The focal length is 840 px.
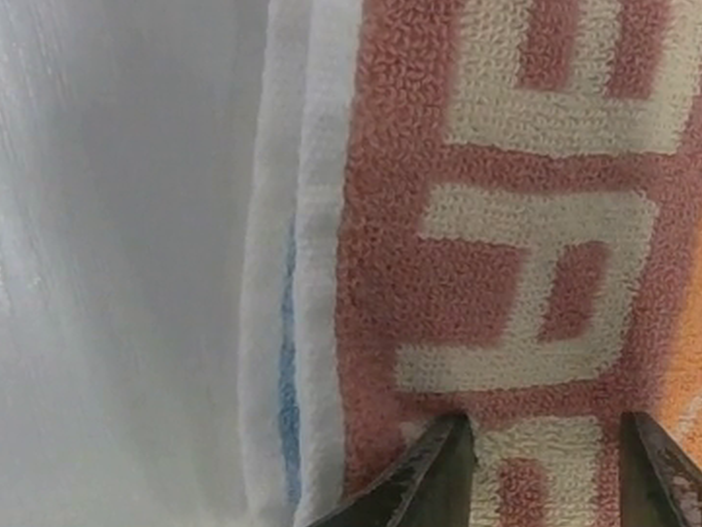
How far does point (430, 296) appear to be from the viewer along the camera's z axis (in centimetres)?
12.9

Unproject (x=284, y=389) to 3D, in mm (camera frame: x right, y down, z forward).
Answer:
(-10, 20, 135)

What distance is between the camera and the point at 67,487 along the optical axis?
13.7cm

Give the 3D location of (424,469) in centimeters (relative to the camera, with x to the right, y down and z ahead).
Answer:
(1.0, 2.7, 11.1)

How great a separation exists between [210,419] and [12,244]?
0.038 meters

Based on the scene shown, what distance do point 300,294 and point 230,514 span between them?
0.043 meters

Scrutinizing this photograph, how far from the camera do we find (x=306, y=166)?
0.402 feet

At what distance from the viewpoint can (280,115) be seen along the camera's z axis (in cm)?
12.4

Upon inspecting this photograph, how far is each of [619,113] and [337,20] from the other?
0.044 m

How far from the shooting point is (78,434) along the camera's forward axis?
0.442ft

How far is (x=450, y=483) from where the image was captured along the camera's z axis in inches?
4.67

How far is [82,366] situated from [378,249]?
4.6 cm

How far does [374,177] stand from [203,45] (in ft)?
0.093

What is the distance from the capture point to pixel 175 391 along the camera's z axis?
137 millimetres

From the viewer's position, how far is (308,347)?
12.9cm

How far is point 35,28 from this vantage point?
4.67 inches

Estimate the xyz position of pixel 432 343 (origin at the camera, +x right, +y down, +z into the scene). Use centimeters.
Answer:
(1.3, 1.2, 13.2)
